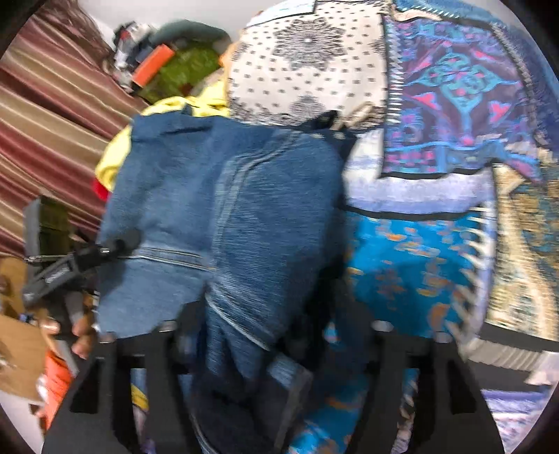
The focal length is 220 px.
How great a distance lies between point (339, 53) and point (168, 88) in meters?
1.18

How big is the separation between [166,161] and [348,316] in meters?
0.18

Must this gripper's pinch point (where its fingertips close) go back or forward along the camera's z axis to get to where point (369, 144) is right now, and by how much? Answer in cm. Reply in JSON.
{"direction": "forward", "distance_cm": 5.0}

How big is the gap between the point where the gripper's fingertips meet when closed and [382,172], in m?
0.13

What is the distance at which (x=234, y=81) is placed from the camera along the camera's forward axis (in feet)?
0.72

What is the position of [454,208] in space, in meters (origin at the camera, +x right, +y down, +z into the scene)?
(0.118, -0.015, 0.102)

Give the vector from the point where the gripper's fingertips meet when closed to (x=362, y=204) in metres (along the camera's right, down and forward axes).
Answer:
(0.072, -0.059, 0.032)

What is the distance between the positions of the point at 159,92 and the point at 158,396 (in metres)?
1.44

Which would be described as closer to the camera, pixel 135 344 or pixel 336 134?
pixel 135 344

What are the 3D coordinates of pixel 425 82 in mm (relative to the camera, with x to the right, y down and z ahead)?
(149, -146, 131)

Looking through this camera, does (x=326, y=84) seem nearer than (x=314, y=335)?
No

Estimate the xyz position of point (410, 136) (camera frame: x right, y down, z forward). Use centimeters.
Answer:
(11.9, -8.3, 14.5)

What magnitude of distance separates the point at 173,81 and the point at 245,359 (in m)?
1.30

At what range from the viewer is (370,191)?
0.16 metres

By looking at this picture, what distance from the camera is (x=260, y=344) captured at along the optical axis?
9.7cm

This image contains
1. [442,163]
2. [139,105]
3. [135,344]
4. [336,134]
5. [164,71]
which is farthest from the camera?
[139,105]

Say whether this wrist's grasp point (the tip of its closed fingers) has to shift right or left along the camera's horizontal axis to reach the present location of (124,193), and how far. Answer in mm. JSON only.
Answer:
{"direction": "left", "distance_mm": 141}

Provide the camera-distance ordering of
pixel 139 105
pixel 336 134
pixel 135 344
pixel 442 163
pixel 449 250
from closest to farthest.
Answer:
pixel 135 344 < pixel 449 250 < pixel 442 163 < pixel 336 134 < pixel 139 105

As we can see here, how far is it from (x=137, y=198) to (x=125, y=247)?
4.7 cm

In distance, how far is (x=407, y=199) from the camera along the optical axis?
13.5 cm

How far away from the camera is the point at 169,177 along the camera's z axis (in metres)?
0.17

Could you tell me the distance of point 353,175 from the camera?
0.18m

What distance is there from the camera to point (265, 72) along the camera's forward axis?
206 millimetres

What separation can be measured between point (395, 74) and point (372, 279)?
0.22 metres

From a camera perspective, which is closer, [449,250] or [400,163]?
[449,250]

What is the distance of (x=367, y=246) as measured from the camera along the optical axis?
138 mm

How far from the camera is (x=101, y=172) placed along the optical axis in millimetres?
248
